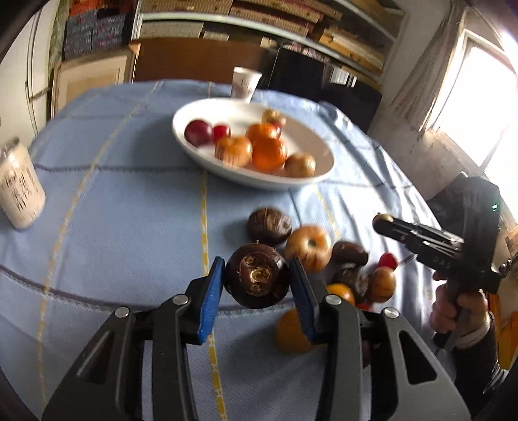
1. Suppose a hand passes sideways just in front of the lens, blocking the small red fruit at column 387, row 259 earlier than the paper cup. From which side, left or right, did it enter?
right
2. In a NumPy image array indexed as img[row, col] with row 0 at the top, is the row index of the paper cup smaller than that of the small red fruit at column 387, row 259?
yes
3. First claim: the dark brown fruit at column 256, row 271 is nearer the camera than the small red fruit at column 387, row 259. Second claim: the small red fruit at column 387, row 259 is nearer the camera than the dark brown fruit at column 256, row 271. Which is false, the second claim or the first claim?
the second claim
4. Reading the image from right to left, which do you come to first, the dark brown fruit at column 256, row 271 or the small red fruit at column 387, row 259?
the small red fruit
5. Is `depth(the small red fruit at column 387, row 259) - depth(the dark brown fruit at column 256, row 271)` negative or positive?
positive
